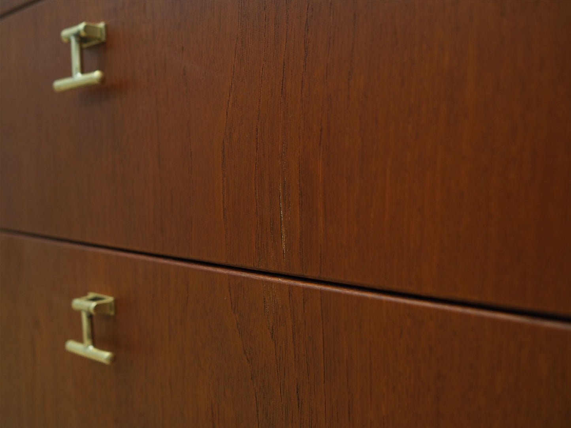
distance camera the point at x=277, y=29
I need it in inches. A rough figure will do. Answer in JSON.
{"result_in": 13}
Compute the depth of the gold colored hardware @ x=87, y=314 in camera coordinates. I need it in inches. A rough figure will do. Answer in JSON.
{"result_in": 17}
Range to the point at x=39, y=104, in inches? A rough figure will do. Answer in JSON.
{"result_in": 18}
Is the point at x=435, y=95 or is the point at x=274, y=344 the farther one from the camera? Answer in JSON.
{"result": "point at x=274, y=344"}
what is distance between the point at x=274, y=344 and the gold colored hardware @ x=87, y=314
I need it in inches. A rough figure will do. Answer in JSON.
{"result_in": 6}
